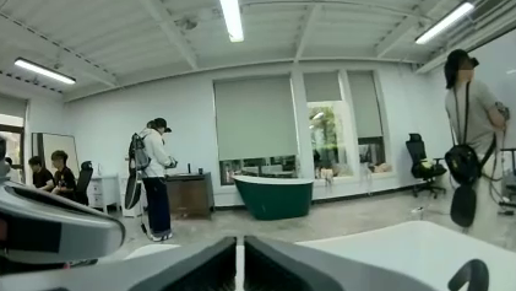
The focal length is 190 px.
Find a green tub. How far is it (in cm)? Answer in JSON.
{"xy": [269, 199], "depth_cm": 255.6}
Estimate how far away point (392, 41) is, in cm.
240.9
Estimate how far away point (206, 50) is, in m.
3.03
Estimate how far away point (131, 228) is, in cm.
242.5
